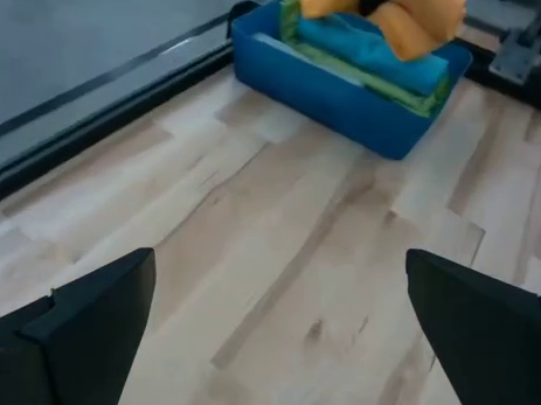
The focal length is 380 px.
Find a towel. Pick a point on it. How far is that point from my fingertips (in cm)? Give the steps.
Where the fingertips would meet: pixel (282, 264), depth ≈ 11.0 cm
Towel: pixel (359, 47), depth ≈ 47.2 cm
Forward = object depth − fingertip depth = 47.2 − 11.0 = 36.2 cm
Right of the fingertips ≈ 13.0 cm
Down from the fingertips ≈ -20.9 cm
Distance = √(forward² + right² + down²) = √(36.2² + 13.0² + (-20.9)²) = 43.8 cm
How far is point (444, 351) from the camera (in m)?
0.089
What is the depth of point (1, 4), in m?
2.175
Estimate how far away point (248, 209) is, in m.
0.356
